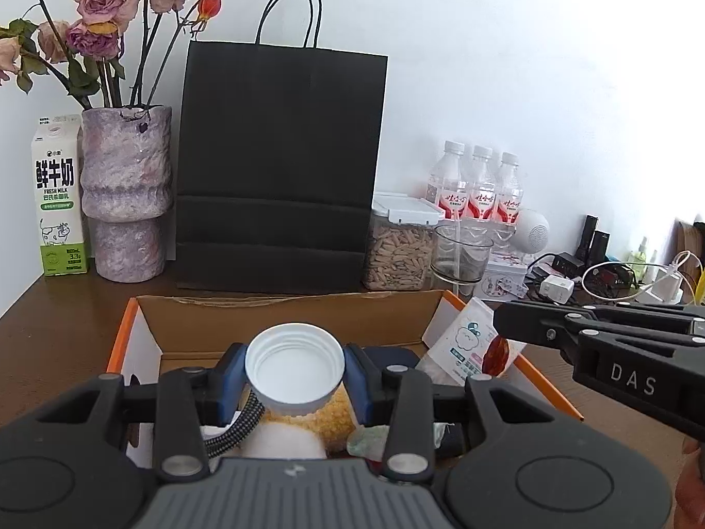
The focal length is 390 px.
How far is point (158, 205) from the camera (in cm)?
48.2
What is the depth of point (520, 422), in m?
0.07
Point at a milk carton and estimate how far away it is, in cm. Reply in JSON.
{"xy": [60, 202], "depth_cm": 46.8}
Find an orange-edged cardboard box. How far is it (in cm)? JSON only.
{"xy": [289, 313], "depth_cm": 37.4}
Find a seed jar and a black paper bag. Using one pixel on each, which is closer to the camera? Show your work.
Seed jar: pixel (400, 243), depth ≈ 52.9 cm
Black paper bag: pixel (279, 171), depth ≈ 47.7 cm
Compare the depths: 47.7 < 52.9
Closer: black paper bag
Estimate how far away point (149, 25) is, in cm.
37.2
